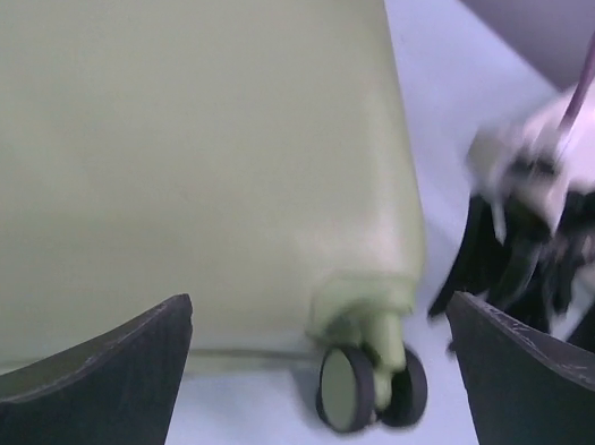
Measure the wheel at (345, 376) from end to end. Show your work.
Actual size ≈ 5.2 cm
Edge pixels: (345, 345), (345, 433)
Size in pixels = 433 − 345 = 88 px
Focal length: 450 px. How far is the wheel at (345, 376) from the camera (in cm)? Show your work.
Depth = focal length × actual size / size in pixels = 450 × 5.2 / 88 = 26.6 cm
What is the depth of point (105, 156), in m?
0.245
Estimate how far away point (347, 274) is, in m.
0.259
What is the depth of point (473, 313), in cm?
13.1
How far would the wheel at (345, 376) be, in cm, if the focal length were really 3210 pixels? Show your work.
Depth = focal length × actual size / size in pixels = 3210 × 5.2 / 88 = 189.7 cm
